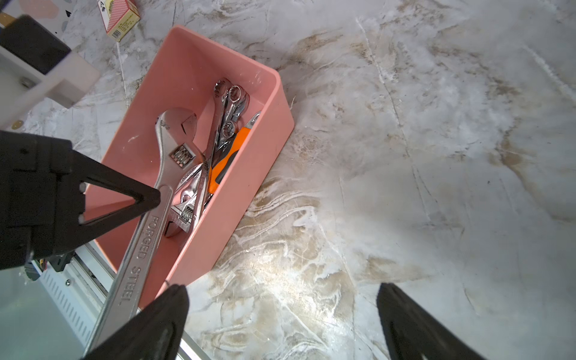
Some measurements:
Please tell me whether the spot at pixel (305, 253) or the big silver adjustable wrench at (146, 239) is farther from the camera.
The spot at pixel (305, 253)

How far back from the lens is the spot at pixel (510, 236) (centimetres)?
17.1 centimeters

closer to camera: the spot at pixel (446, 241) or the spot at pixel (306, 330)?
The spot at pixel (446, 241)

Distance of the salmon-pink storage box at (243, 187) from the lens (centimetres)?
21.0 centimeters

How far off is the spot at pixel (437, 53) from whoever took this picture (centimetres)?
20.7 centimeters

